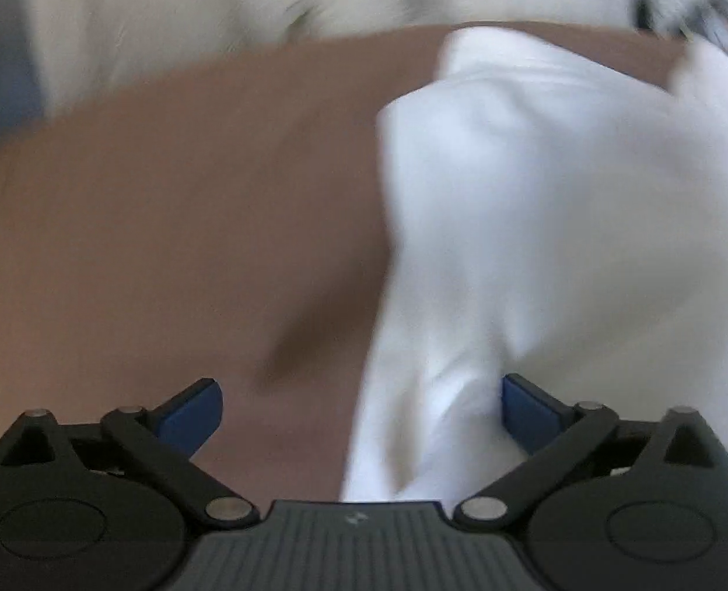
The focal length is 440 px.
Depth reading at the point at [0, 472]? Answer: 2.2 inches
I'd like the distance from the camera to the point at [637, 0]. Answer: 15.9 inches
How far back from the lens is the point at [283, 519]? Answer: 2.4 inches
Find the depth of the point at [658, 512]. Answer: 2.1 inches
